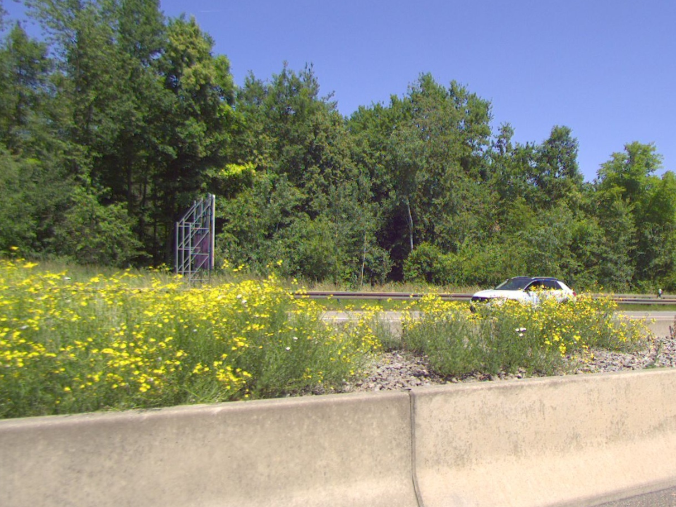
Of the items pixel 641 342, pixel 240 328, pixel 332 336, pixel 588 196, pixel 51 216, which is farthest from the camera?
pixel 588 196

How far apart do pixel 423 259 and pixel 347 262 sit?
20.4 ft

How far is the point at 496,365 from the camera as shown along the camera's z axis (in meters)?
4.76

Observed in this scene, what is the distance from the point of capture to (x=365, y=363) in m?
3.99

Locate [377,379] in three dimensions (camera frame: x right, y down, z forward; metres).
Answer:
(0.31, 0.94, 4.24)

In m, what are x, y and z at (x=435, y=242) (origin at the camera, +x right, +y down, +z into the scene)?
(7.31, -0.78, 40.48)

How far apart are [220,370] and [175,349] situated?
0.29m

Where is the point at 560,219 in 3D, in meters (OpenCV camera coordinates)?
(15.83, -2.37, 37.88)

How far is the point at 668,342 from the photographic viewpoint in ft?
21.3

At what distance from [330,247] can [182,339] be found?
110ft

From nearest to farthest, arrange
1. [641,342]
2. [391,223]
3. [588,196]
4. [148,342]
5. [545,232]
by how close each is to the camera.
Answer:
[148,342] < [641,342] < [545,232] < [391,223] < [588,196]

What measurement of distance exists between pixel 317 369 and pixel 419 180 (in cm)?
3758

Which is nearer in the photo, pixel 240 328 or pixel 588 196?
pixel 240 328

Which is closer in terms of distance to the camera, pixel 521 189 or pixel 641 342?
pixel 641 342

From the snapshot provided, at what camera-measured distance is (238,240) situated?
36.7 metres

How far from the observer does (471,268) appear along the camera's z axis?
3691 cm

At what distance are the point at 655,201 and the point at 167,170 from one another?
39886 mm

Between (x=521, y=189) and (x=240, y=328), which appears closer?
(x=240, y=328)

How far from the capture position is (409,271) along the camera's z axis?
37632 mm

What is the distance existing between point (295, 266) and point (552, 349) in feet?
103

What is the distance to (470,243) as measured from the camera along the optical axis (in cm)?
3962

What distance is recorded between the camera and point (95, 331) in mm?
3354

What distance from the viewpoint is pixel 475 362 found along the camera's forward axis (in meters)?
4.69
